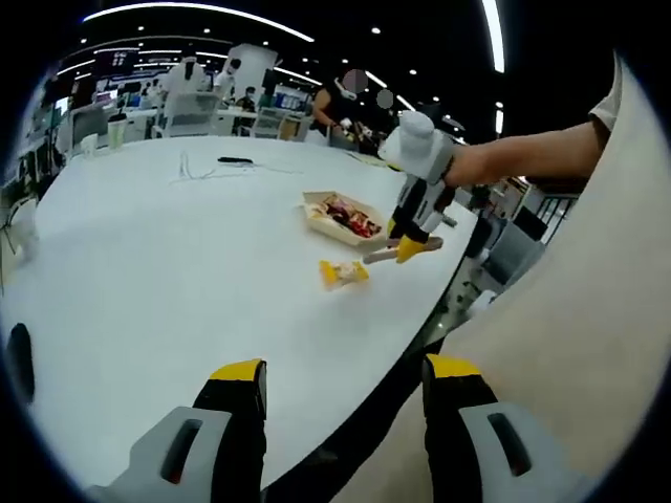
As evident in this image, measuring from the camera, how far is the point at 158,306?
0.604ft

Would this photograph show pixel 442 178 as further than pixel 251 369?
Yes

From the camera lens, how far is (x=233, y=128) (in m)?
2.379

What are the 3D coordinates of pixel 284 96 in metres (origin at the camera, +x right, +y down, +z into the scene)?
(-1.373, -3.946, 4.347)

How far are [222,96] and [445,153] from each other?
78.59 inches

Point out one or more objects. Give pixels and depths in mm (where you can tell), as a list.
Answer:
- cable [200, 176]
- packet [344, 272]: 342 mm
- container [315, 215]: 432 mm

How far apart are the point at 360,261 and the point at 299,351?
0.222 m

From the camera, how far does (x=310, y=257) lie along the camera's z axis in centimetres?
36.2

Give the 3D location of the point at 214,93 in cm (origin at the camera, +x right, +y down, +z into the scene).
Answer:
(-103.6, -134.2, 124.3)

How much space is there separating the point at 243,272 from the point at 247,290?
0.033 m

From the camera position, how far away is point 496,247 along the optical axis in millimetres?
1472

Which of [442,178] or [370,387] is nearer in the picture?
[370,387]

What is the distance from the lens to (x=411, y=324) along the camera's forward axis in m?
0.314

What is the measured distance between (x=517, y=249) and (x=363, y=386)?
6.256 feet

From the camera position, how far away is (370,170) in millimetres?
1238

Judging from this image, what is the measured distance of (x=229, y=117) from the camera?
7.158 ft

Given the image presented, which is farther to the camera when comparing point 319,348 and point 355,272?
point 355,272

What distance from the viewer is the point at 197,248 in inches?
10.97
